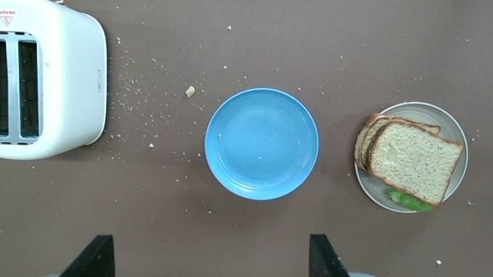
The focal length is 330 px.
Does the TCP fall short of the toaster at [36, 52] after 38 cm along its heading?
1) No
2) Yes
1)
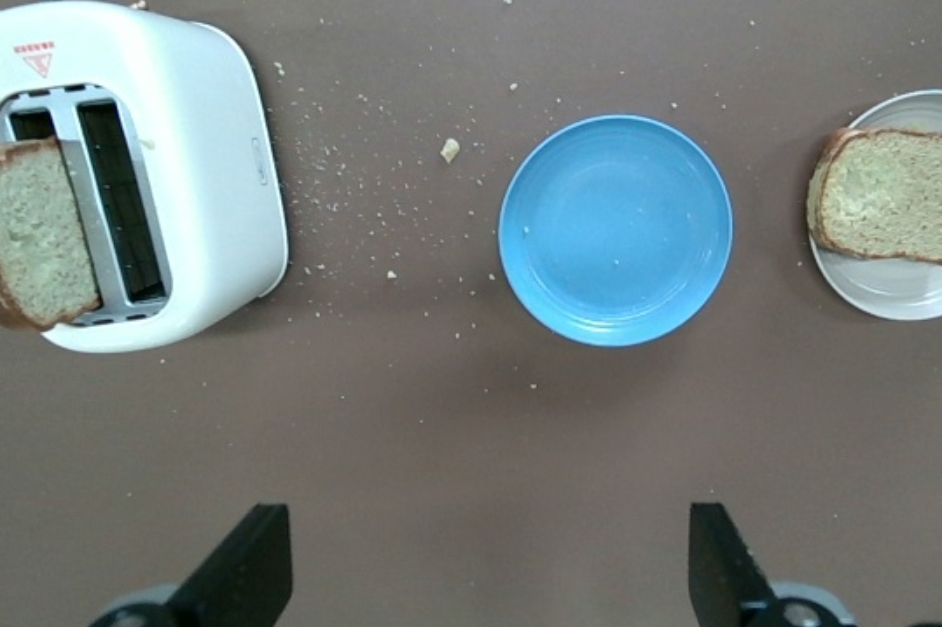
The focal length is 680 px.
Does the TCP fall short of the toaster at [147, 96] after 30 cm along its heading?
1) Yes
2) No
2)
